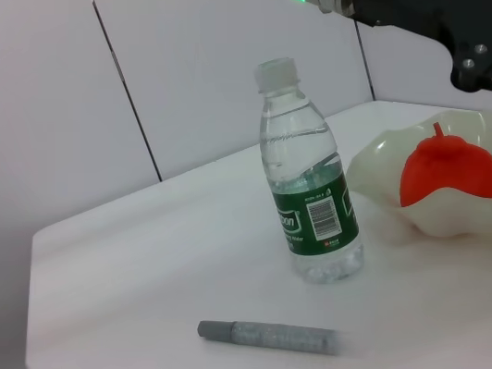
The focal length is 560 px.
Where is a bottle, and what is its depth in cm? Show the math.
Pixel: (307, 193)
Opposite edges: (274, 60), (334, 281)
Size in pixels = √((334 − 274)² + (281 − 60)²) = 229 px
Actual size ≈ 17.8 cm
Depth = focal length × actual size / size in pixels = 560 × 17.8 / 229 = 43.5 cm
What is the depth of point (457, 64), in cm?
30.2
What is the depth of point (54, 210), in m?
0.847
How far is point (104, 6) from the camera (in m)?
0.836
